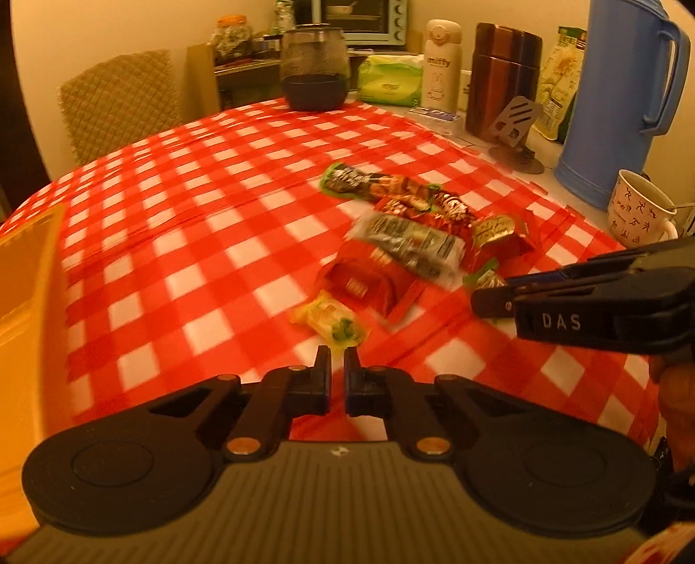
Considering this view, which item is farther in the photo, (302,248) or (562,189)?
(562,189)

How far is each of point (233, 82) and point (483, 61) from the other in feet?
3.771

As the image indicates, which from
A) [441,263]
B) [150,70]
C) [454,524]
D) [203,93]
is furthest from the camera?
[203,93]

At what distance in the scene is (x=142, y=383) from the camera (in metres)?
0.168

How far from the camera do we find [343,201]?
1.001 ft

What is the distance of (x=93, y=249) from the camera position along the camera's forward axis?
264 mm

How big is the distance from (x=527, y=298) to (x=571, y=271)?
74 mm

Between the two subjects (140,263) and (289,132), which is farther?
(289,132)

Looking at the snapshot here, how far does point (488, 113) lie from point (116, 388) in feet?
1.868

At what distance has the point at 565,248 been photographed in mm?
254

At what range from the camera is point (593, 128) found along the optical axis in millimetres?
280

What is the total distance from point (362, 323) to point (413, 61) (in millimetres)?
583

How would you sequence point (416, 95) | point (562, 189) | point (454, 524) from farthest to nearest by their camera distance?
point (416, 95) → point (562, 189) → point (454, 524)

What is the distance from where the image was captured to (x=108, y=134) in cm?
83.8

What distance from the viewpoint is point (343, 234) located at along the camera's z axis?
0.269m

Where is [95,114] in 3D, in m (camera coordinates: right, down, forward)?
(-0.828, -0.545, 0.770)

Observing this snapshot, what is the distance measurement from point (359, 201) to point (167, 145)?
37.8 cm

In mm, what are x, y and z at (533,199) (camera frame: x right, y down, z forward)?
(224, -85, 317)

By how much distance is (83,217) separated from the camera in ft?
1.024

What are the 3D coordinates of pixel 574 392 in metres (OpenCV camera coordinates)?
(0.150, 0.076, 0.156)

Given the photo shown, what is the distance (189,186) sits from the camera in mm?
342

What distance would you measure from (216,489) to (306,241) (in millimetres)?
227

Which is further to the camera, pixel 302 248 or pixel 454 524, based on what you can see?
pixel 302 248
